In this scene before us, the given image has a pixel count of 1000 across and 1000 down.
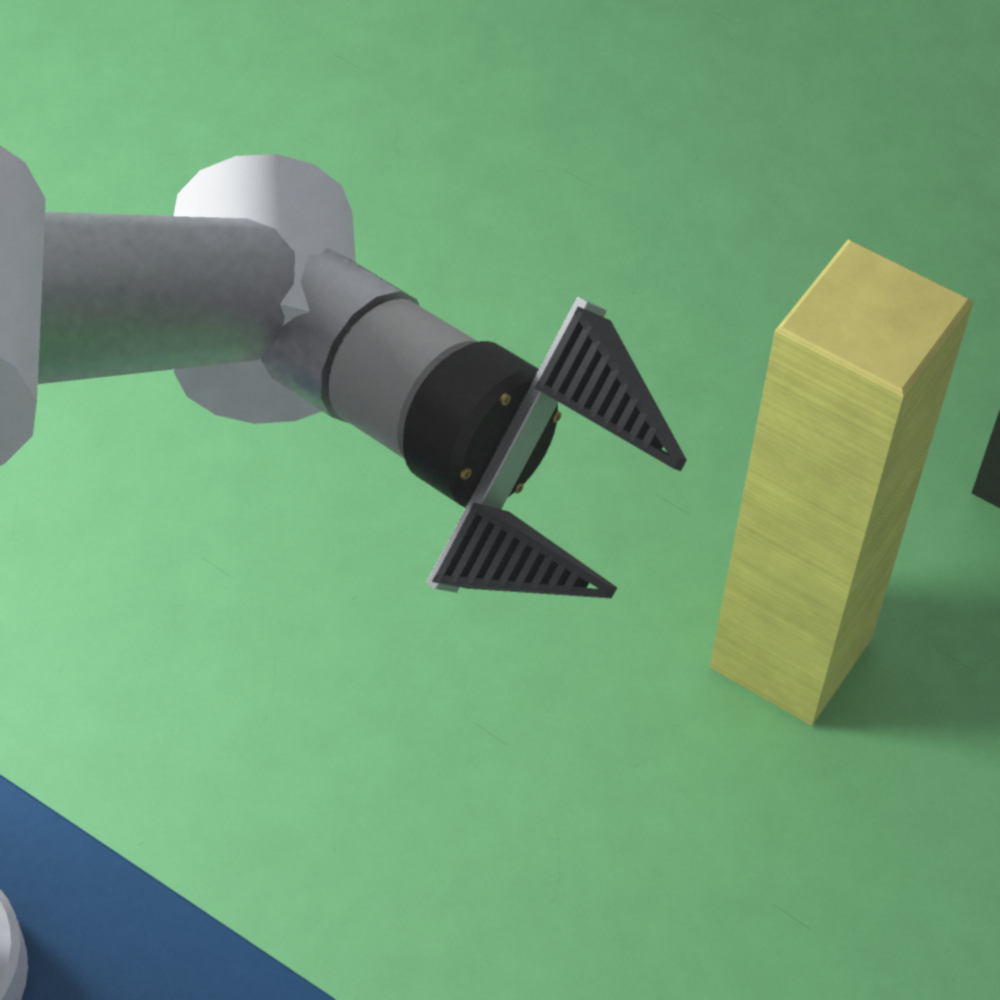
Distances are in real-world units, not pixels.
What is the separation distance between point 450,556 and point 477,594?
4.270 ft

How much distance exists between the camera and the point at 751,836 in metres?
2.050

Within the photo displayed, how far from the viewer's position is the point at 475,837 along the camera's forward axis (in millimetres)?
2042

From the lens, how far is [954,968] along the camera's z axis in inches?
77.88

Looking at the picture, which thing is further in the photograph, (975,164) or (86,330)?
(975,164)

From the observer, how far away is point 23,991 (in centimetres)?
114.1

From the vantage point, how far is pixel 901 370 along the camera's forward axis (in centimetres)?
171.5

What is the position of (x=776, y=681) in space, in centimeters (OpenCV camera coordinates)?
(26.2, 17.2, 209.8)

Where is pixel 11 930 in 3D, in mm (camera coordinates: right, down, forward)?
(-249, 220, 1128)

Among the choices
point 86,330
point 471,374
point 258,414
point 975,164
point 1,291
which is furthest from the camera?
point 975,164

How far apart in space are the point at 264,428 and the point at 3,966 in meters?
1.238

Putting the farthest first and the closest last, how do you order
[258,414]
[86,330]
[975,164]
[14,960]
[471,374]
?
1. [975,164]
2. [14,960]
3. [258,414]
4. [471,374]
5. [86,330]

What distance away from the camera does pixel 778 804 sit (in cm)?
207.0

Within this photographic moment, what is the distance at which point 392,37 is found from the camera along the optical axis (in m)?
2.665

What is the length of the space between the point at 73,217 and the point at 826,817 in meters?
1.399

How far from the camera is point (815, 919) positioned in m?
2.003

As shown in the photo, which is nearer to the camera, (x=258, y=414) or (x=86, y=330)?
(x=86, y=330)

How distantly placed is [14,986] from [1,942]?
2.3cm

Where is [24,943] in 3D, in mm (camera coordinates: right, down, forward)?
(-247, 231, 1151)

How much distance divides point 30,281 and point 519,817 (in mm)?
1395

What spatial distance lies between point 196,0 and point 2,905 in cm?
176.4

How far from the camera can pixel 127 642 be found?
2.156 metres
